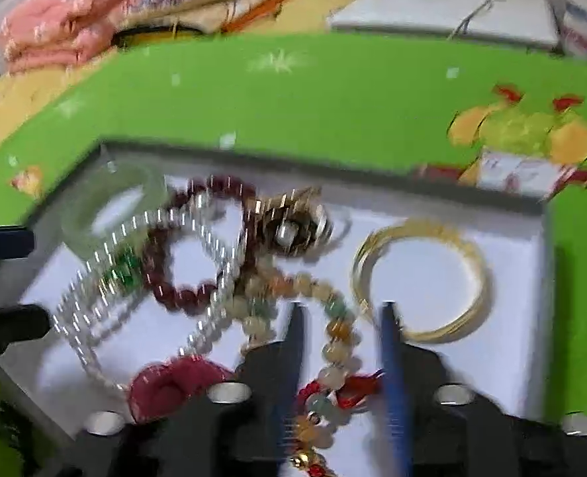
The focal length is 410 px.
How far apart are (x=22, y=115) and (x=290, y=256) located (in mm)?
1162

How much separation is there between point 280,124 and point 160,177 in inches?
3.87

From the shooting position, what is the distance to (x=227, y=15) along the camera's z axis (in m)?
0.94

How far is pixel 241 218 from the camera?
22.4 centimetres

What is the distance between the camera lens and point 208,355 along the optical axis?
175 mm

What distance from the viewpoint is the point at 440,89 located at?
0.932 feet

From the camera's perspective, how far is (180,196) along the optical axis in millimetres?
233

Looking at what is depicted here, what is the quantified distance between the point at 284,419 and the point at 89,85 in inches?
20.36

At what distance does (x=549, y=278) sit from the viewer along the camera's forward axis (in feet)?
0.43

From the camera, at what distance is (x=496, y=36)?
69.9cm

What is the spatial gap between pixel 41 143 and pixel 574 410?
48.7 cm

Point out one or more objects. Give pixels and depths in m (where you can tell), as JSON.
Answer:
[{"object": "gold bangle", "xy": [420, 290]}, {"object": "white nightstand", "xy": [445, 12], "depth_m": 0.798}, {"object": "tray", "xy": [531, 257], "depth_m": 0.163}, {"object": "red-and-gold bracelet", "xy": [340, 442]}]

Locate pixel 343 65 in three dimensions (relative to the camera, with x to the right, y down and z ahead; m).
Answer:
(0.042, -0.153, 0.337)

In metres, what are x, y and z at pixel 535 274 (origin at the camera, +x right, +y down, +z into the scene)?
(0.101, 0.017, 0.151)

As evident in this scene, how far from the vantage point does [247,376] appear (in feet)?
0.28

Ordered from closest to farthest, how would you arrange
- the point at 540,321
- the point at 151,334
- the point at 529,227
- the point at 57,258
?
the point at 540,321, the point at 529,227, the point at 151,334, the point at 57,258

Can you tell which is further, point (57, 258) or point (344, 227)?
point (57, 258)

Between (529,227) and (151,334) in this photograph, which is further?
(151,334)
